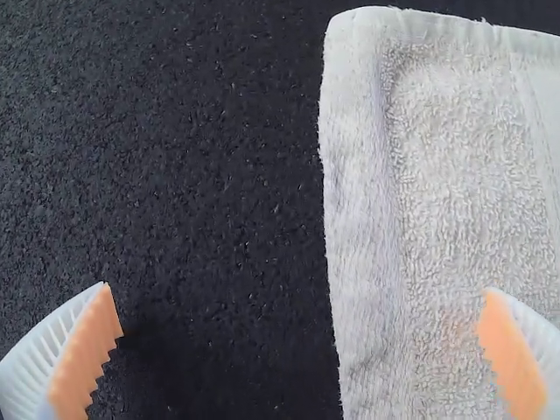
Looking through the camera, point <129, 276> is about 11.6 cm away.
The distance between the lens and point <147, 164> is 12.4 cm.
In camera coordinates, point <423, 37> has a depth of 13.4 cm.
